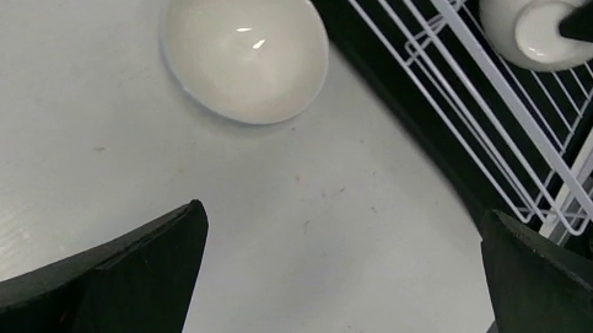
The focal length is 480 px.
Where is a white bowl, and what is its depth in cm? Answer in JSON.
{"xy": [244, 41], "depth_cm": 38.0}
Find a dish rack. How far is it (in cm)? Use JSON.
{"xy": [591, 122], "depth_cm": 55.0}
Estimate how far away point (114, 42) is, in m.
0.340
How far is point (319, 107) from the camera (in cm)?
41.9
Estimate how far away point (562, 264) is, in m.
0.098
